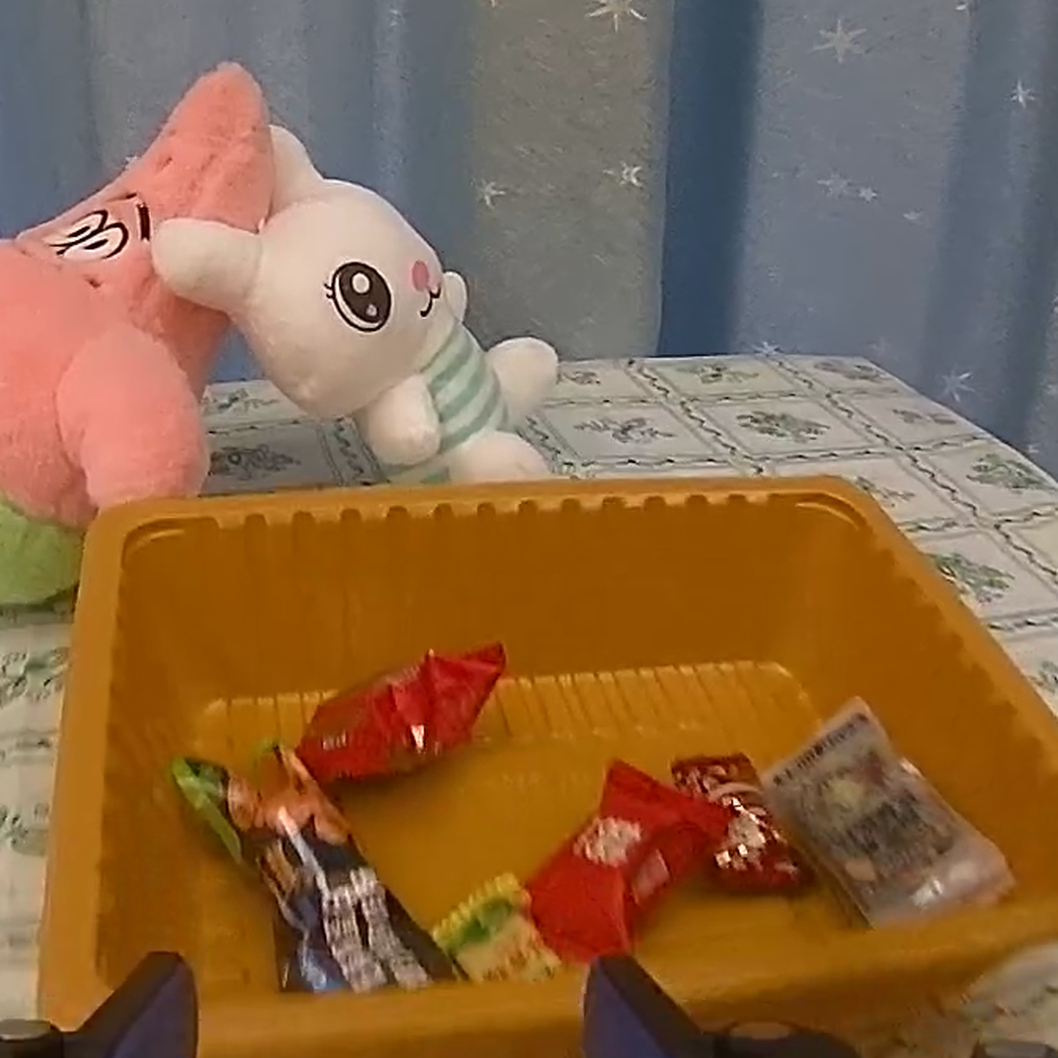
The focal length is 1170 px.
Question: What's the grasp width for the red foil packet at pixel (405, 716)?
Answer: around 28 mm

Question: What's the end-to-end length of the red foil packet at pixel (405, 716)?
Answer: around 67 mm

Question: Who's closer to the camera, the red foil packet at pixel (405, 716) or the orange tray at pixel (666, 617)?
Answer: the red foil packet

